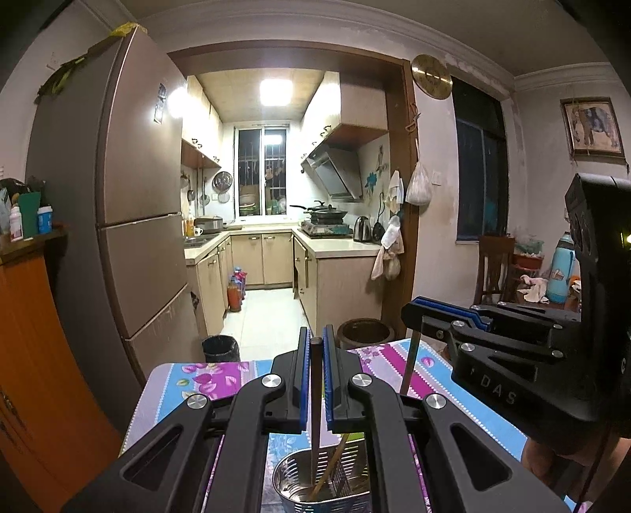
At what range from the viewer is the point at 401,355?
0.605m

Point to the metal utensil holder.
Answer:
[292, 480]

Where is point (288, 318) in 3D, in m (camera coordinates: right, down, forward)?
(-0.264, 0.488, 2.381)

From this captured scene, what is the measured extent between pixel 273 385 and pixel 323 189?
3.230m

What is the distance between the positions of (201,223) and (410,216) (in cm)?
227.4

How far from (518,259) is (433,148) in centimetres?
115.3

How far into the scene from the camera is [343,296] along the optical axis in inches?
67.81

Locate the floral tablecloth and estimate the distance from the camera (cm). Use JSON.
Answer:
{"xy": [189, 379], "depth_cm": 49.0}

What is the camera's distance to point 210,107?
6.672 feet

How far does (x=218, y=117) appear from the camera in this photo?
246.1 cm

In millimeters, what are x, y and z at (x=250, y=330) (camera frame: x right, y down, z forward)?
(-590, 562, 2146)

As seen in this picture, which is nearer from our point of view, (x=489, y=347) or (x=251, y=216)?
(x=489, y=347)

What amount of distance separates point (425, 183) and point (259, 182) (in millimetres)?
2583

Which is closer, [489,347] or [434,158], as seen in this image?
[489,347]

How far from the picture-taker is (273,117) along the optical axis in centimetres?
284.1

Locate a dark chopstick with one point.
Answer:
(316, 414)

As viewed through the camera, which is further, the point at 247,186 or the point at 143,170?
the point at 247,186

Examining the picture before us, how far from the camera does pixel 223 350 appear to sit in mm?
1512

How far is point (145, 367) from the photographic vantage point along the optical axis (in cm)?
62.3

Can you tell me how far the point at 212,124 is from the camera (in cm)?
222.5
